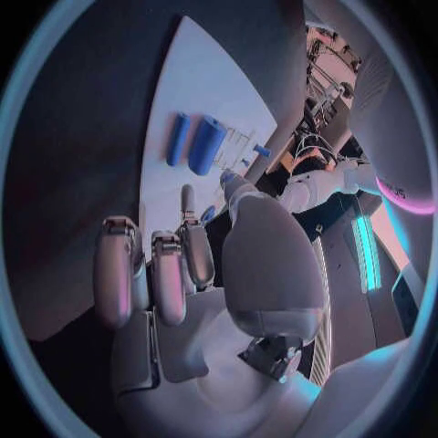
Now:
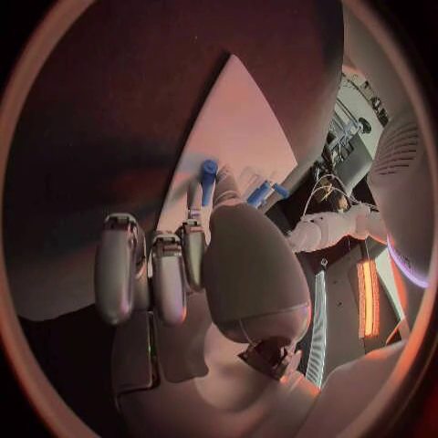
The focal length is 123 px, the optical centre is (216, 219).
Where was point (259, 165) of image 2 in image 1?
[234, 126]
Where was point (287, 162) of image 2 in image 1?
[266, 122]
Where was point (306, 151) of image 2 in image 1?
[283, 109]
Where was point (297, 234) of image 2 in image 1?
[285, 197]
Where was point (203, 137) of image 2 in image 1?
[166, 101]
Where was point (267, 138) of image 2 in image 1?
[236, 95]
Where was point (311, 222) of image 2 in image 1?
[298, 182]
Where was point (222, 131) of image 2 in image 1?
[185, 93]
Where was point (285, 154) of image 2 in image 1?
[260, 113]
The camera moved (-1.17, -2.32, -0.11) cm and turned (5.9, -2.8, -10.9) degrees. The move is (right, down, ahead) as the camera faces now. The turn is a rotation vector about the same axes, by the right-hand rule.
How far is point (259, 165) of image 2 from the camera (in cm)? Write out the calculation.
Match in image 1: (234, 126)
Lens distortion: too large to triangulate
Depth: about 18.8 cm
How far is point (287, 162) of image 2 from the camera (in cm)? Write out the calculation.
Match in image 1: (266, 122)
Lens distortion: too large to triangulate
Depth: about 26.6 cm
